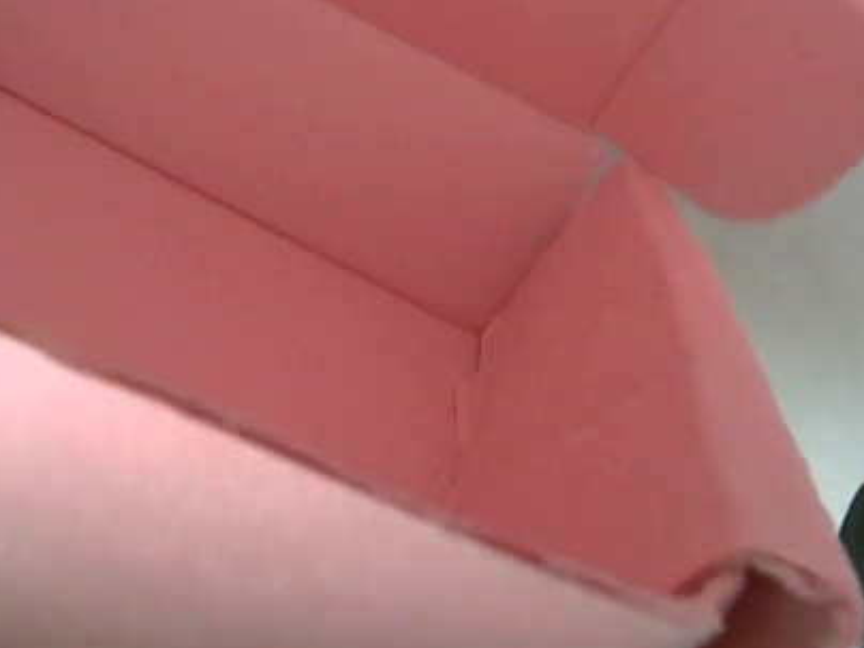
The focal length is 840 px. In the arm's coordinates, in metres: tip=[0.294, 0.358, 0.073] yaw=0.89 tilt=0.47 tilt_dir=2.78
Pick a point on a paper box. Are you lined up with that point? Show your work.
Paper box: at (268, 58)
Spot straight below the gripper: (473, 428)
Offset right in the image ≈ -0.034 m
Offset up in the image ≈ 0.059 m
Image right, in the arm's axes = (cos(yaw), sin(yaw)) = (cos(0.89), sin(0.89)) = (0.629, 0.777)
Image up, in the arm's axes = (-sin(yaw), cos(yaw)) = (-0.777, 0.629)
Move = offset right * image right + offset up * image up = -0.034 * (0.629, 0.777) + 0.059 * (-0.777, 0.629) = (-0.067, 0.011) m
New position = tip + move = (0.294, 0.358) + (-0.067, 0.011) = (0.227, 0.369) m
Distance to move = sqrt((-0.067)^2 + 0.011^2) = 0.068 m
Lined up (within 0.02 m)? 0.068 >= 0.02, so no
